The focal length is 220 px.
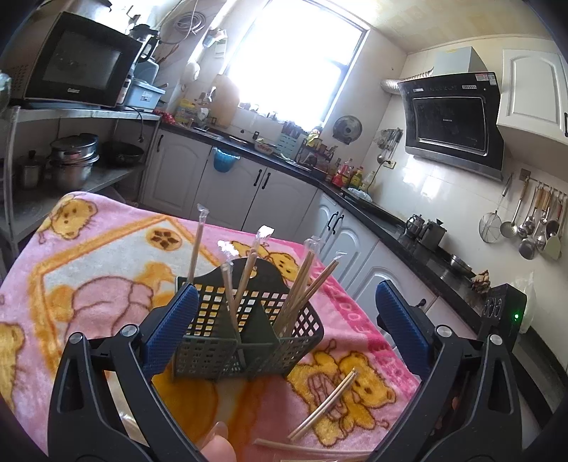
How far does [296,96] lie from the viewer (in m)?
1.89

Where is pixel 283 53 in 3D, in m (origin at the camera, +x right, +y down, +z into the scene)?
(-0.003, -1.740, 1.692)

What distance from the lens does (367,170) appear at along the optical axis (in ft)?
6.53

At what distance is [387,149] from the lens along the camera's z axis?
180.5 centimetres

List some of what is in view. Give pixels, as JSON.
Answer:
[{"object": "dark green mesh utensil basket", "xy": [245, 341]}, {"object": "microwave", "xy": [75, 68]}, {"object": "pink bear-print blanket", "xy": [89, 277]}]

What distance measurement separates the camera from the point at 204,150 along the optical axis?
135.4 centimetres

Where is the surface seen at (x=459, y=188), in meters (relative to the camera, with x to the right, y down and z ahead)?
(1.091, -0.235, 1.021)

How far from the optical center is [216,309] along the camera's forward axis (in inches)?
10.13

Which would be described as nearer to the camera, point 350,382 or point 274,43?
point 350,382

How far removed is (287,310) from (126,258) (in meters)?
0.32

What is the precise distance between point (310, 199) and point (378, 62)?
1.82 metres

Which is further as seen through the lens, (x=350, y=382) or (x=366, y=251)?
(x=366, y=251)

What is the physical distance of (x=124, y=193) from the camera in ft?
3.98

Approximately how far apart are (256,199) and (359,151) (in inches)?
48.85

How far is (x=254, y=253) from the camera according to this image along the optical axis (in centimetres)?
19.1

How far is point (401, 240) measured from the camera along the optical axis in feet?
2.69

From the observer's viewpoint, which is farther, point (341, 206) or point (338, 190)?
point (338, 190)

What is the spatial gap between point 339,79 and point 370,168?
3.374ft
